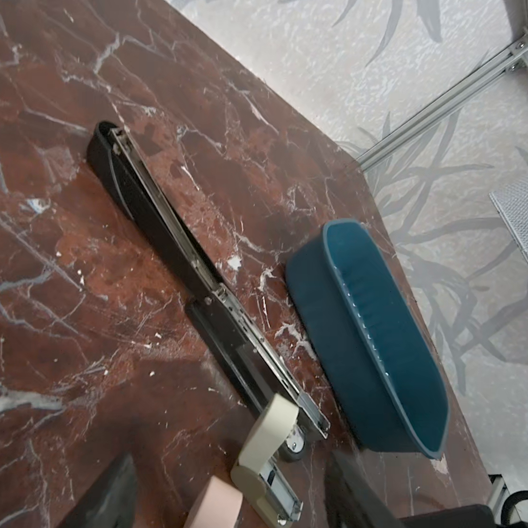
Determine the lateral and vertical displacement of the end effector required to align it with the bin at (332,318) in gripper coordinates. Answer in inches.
4.2 in to the right, 3.3 in down
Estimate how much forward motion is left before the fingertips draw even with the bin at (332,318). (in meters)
0.211 m
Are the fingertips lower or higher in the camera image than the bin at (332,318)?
lower
